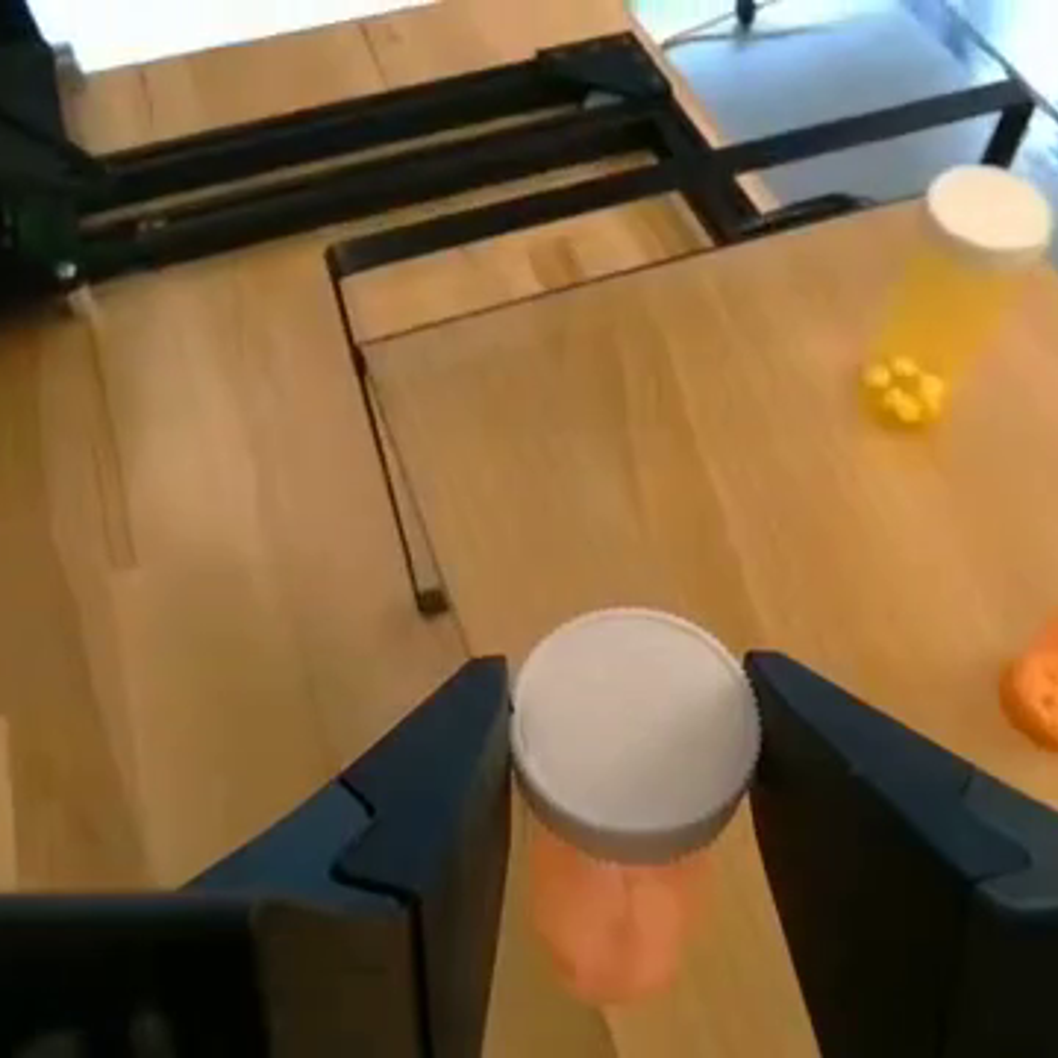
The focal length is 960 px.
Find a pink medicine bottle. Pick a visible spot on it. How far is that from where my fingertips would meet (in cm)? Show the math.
Where the fingertips would meet: pixel (641, 691), depth ≈ 10.9 cm
Pink medicine bottle: pixel (636, 706), depth ≈ 9.6 cm
Ahead = object depth − fingertip depth = 9.6 − 10.9 = -1.3 cm
Right of the fingertips ≈ -0.2 cm
Down from the fingertips ≈ -0.1 cm
Distance = √(ahead² + right² + down²) = √((-1.3)² + (-0.2)² + (-0.1)²) = 1.3 cm
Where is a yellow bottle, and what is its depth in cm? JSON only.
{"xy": [983, 239], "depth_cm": 19.3}
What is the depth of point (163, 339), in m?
0.456
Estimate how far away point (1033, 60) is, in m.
2.028
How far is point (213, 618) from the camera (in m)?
0.377
